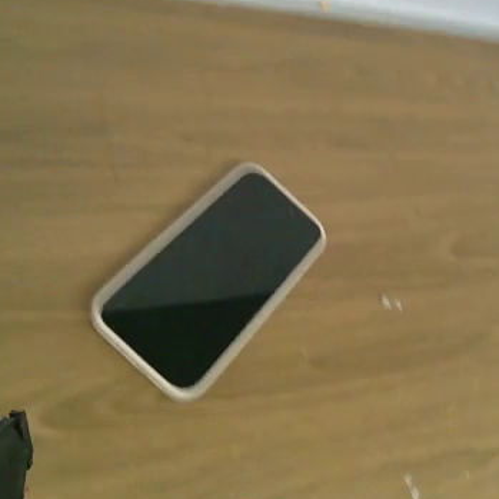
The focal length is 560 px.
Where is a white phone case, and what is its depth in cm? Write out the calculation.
Location: (186, 395)
Endpoints: (162, 232), (261, 325)
Span in pixels = sqrt((261 - 162)**2 + (325 - 232)**2) = 136 px
Real span ~ 7.9 cm
Distance = focal length * real span / span in pixels = 560 * 7.9 / 136 = 32.5 cm
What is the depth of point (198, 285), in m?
0.323
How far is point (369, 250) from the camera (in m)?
0.402
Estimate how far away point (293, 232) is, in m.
0.365
